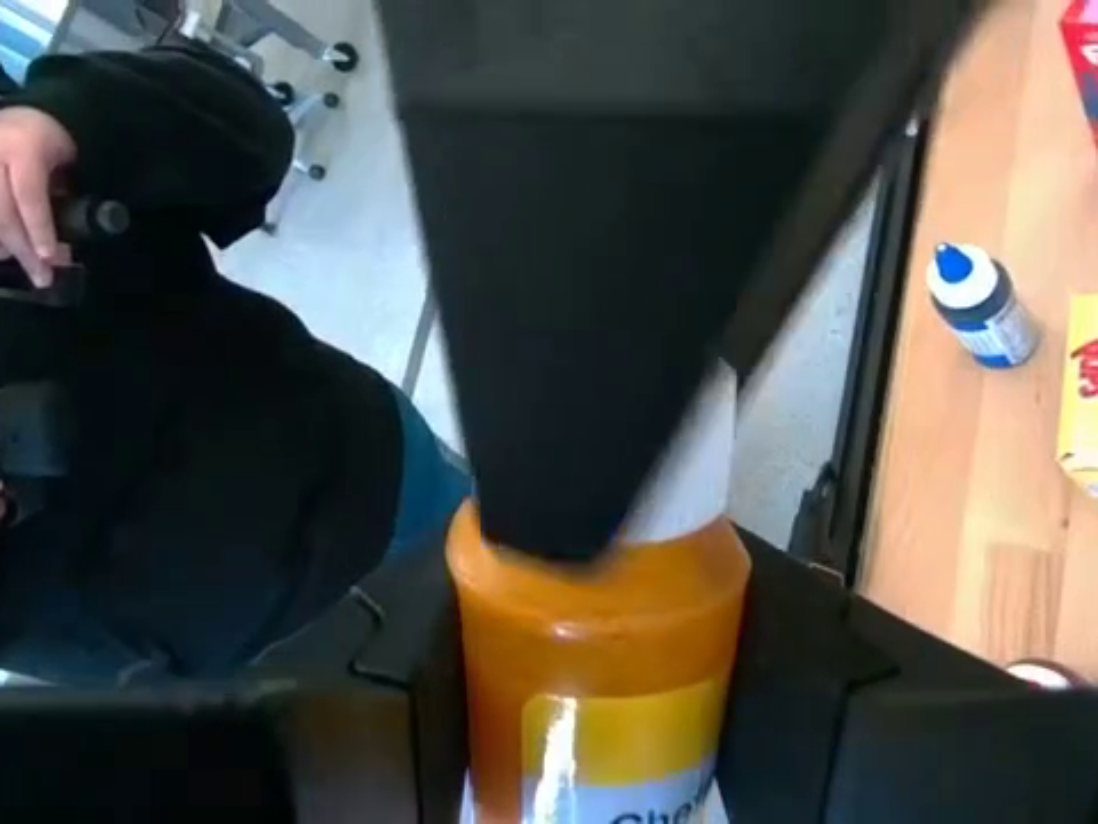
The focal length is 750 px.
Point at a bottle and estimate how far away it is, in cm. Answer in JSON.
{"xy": [600, 644], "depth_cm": 6.7}
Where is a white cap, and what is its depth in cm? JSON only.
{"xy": [687, 490], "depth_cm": 6.9}
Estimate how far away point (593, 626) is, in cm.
6.7
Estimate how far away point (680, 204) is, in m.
0.047
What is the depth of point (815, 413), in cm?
48.9
